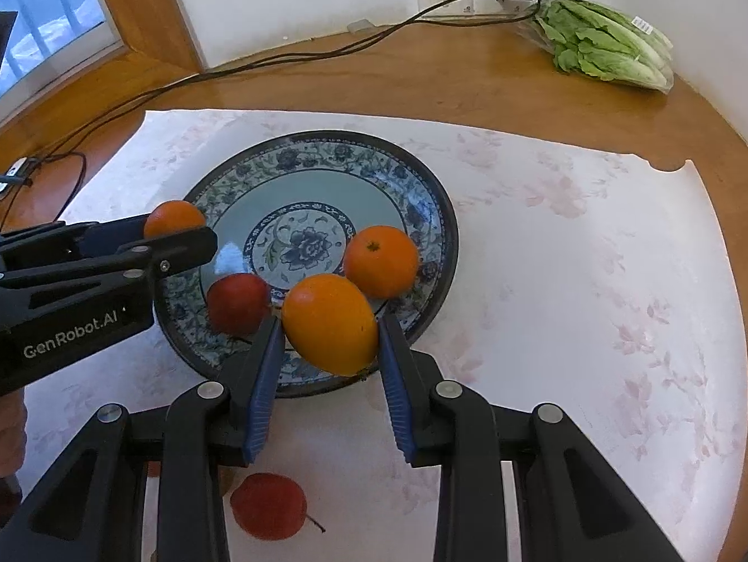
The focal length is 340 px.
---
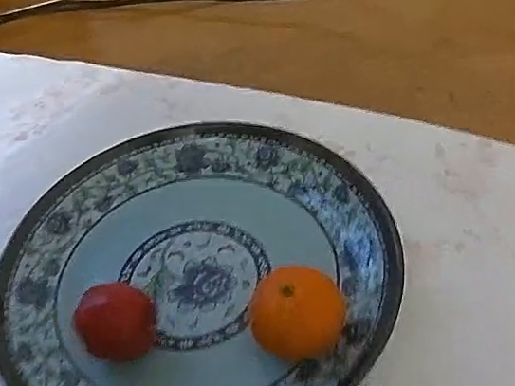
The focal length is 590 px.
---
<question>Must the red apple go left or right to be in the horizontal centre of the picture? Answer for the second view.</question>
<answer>right</answer>
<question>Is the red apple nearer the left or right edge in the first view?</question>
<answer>left</answer>
